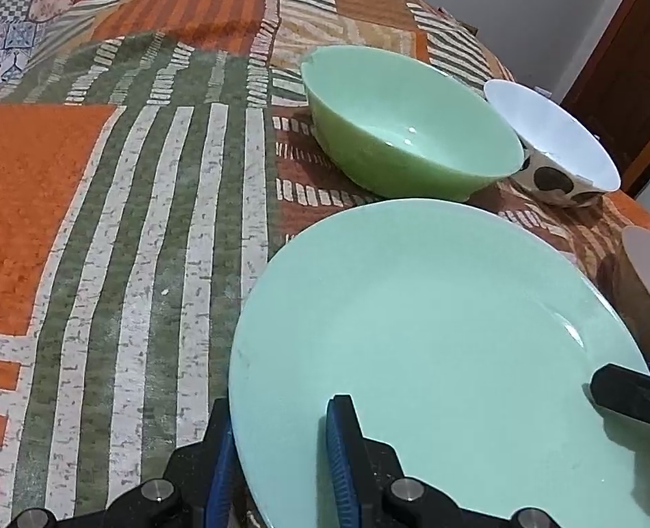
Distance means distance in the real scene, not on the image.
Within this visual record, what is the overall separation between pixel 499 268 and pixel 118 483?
184mm

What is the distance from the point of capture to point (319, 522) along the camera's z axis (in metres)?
0.093

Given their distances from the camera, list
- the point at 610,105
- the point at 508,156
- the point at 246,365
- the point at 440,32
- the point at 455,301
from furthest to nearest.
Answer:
1. the point at 610,105
2. the point at 440,32
3. the point at 508,156
4. the point at 455,301
5. the point at 246,365

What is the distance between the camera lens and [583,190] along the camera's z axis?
27.3cm

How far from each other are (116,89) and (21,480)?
0.263 metres

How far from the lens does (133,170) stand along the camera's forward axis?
0.208 metres

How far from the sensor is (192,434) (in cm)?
13.1

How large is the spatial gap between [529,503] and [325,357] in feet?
0.296

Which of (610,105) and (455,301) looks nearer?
(455,301)

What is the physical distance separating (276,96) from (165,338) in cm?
21.1

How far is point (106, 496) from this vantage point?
10.9 centimetres

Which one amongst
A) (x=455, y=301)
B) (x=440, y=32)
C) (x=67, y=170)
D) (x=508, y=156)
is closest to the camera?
(x=455, y=301)

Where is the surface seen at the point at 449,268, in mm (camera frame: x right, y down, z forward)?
(56, 1, 182)

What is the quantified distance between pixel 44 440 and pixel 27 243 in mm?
96

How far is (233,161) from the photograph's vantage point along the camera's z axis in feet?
0.737

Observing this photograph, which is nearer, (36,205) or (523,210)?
(36,205)

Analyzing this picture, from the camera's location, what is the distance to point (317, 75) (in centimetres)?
24.0

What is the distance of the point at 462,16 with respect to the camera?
164.1 centimetres

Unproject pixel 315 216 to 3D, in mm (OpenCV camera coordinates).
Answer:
(-5, -23, 206)

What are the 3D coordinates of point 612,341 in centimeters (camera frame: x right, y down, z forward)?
(14.2, 3.4, 16.9)

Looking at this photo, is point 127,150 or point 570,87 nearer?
point 127,150

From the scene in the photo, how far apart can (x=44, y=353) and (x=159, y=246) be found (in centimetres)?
7.0

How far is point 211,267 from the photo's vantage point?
175 millimetres
